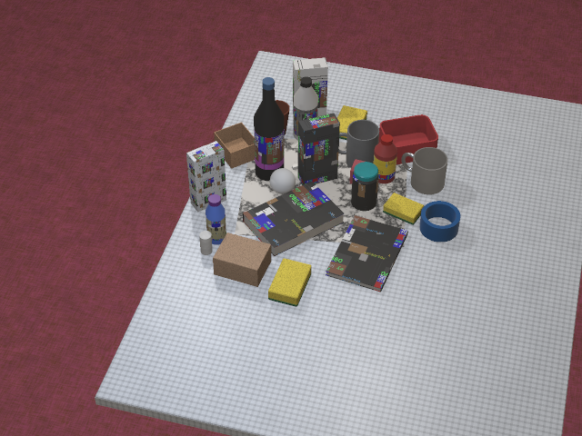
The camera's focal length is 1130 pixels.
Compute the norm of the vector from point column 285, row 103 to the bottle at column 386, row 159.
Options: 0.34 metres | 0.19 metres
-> 0.34 metres
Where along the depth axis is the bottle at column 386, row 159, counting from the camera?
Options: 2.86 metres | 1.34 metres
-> 2.86 metres
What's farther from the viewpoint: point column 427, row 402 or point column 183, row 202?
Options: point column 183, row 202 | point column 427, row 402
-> point column 183, row 202
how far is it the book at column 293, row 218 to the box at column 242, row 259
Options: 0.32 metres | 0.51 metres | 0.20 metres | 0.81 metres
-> 0.20 metres
